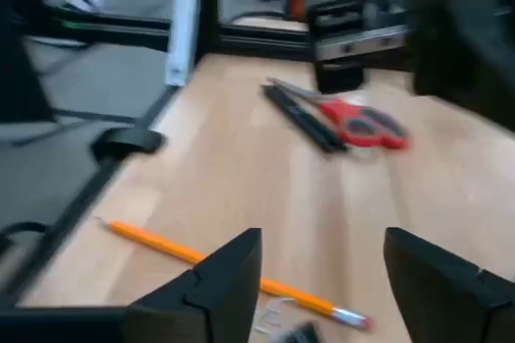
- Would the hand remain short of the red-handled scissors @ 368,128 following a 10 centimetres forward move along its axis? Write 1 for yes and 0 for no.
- 1
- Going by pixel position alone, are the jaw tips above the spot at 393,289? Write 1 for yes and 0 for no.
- 1.
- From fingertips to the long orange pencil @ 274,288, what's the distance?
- 9.4 centimetres.
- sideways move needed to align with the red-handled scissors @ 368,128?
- 6.4 centimetres right, roughly.
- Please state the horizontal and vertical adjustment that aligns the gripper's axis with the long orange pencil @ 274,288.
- You'd move 2.0 centimetres left and 6.8 centimetres down.
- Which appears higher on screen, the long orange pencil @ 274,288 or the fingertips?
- The fingertips are higher in the photo.
